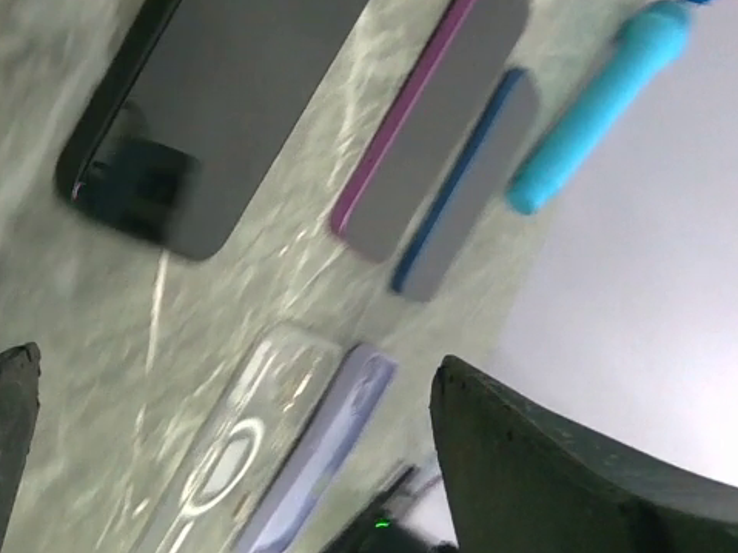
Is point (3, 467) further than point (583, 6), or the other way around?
point (583, 6)

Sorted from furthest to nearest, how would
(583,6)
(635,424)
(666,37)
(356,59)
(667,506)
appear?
(635,424), (666,37), (583,6), (356,59), (667,506)

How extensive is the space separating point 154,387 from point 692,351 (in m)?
0.67

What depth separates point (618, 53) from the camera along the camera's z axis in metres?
0.57

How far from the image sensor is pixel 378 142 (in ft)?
0.94

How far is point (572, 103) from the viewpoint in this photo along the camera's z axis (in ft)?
1.81

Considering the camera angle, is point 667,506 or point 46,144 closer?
point 667,506

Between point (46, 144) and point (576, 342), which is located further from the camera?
point (576, 342)

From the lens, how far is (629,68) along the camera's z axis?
1.845ft

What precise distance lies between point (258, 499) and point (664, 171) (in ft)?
1.79

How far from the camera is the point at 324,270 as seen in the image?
30.7 cm

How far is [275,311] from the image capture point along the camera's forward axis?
0.927ft

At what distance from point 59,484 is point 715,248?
686 mm

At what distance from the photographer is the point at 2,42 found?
0.399 ft

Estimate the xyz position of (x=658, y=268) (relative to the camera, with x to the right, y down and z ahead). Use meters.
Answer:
(0.298, -0.008, 0.750)

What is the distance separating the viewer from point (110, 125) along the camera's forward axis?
15.1 cm

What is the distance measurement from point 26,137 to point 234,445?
8.10 inches

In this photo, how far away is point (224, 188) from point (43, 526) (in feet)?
0.42

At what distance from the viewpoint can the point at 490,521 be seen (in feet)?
0.37

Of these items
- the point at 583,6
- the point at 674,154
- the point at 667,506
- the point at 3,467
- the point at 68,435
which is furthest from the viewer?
the point at 674,154

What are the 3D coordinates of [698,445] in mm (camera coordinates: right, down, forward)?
(353, 185, 782)

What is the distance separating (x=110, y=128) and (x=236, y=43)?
5.0cm

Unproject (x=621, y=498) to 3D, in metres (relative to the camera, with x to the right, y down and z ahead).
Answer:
(0.027, 0.024, 0.078)
